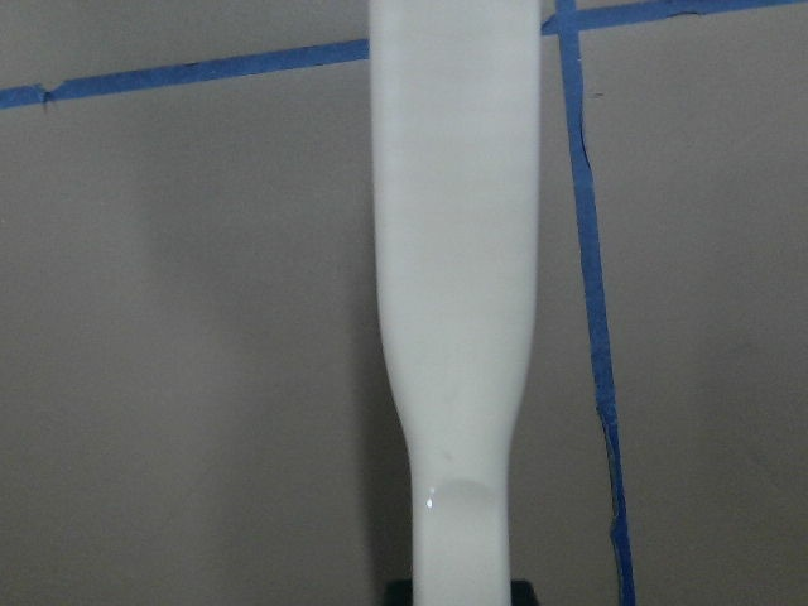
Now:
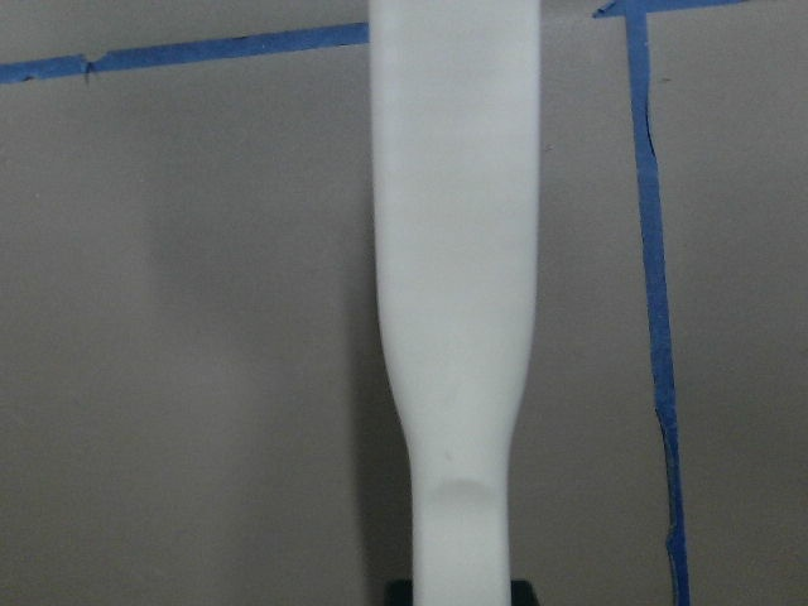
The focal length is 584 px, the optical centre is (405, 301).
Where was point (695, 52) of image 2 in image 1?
[625, 67]
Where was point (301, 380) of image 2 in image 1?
[261, 390]
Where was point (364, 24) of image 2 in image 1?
[310, 48]
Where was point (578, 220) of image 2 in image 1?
hidden
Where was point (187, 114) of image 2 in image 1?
[143, 139]
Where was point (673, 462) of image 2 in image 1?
[614, 457]
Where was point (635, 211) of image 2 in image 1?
[572, 221]
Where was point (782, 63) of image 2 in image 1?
[708, 76]
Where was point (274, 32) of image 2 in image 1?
[224, 58]
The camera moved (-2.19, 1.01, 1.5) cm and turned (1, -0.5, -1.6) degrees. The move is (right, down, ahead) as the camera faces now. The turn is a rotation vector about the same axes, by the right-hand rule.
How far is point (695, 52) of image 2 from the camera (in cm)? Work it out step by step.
In image 1: (625, 67)
Lens distortion: small
Corrected for the turn = (625, 67) rotated by (-1, 0.5, 1.6) degrees = (636, 84)
Parallax in x = 636 - 695 = -59 px
Pixels from centre = 636 - 405 = 231 px
Depth = (focal length * move right - pixels from centre * move ahead) / parallax = (584 * (-2.19) - 231 * 1.5) / (-59) = (-1278.96 - 346.5) / (-59) = -1625.46 / (-59) = 27.6 cm
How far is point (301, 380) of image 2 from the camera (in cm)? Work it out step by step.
In image 1: (261, 390)
Lens distortion: small
Corrected for the turn = (261, 390) rotated by (-1, 0.5, 1.6) degrees = (263, 396)
Parallax in x = 263 - 301 = -38 px
Pixels from centre = 263 - 405 = -142 px
Depth = (focal length * move right - pixels from centre * move ahead) / parallax = (584 * (-2.19) - (-142) * 1.5) / (-38) = (-1278.96 - (-213)) / (-38) = -1065.96 / (-38) = 28.1 cm
